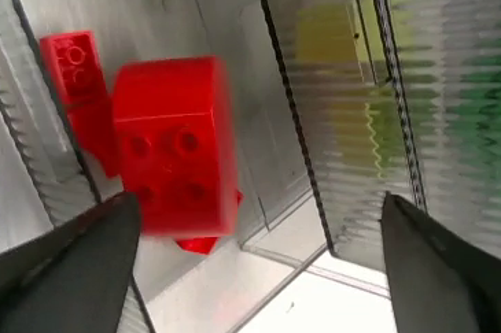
Am I to the right of the red lego at (173,117), meaning I should slide left? Answer: Yes.
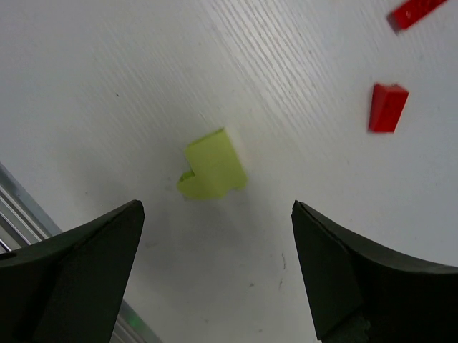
Am I to the right of the red lego at (388,98), meaning I should slide left? Answer: No.
